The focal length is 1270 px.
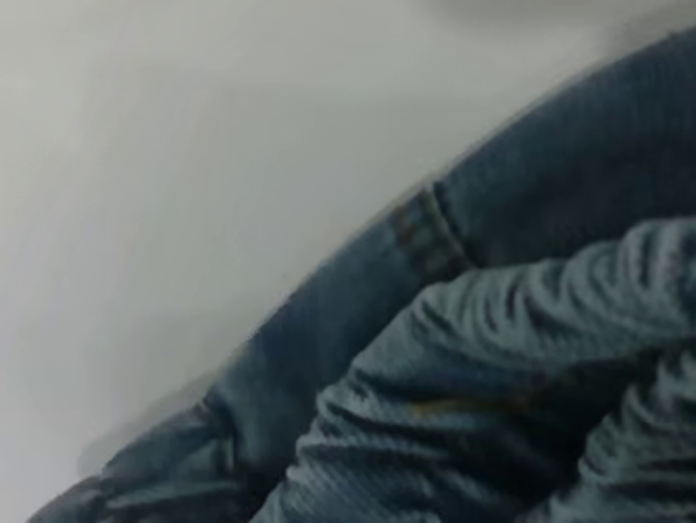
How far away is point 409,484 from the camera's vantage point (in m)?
0.187

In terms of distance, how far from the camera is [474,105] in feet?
0.735

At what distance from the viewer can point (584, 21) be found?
0.713ft

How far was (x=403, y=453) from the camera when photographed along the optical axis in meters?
0.186

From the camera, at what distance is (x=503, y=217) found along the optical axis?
216mm

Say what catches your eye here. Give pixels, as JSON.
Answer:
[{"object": "gathered waistband", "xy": [582, 513]}]

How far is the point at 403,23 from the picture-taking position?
0.225 meters
